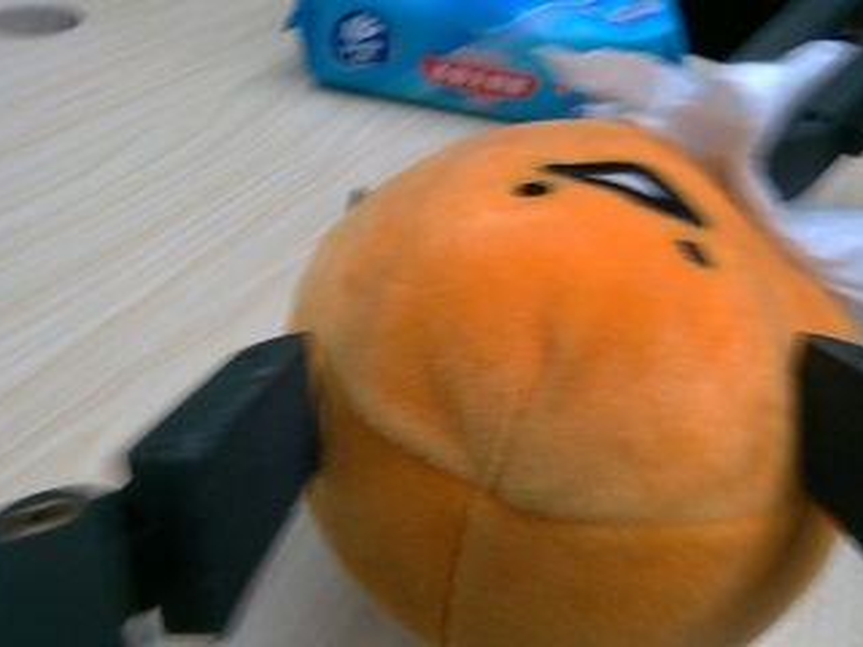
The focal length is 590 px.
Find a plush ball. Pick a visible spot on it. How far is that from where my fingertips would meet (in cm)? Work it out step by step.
Where the fingertips would meet: at (548, 362), depth: about 11.4 cm
Plush ball: at (556, 311), depth: about 8.4 cm
Ahead = object depth - fingertip depth = 8.4 - 11.4 = -3.0 cm
Right of the fingertips: about -0.1 cm
Down from the fingertips: about -0.9 cm
Straight-line distance = sqrt(ahead^2 + right^2 + down^2) = sqrt((-3.0)^2 + (-0.1)^2 + (-0.9)^2) = 3.1 cm
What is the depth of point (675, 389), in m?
0.081
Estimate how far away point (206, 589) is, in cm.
6.1
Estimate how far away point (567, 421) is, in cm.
8.3
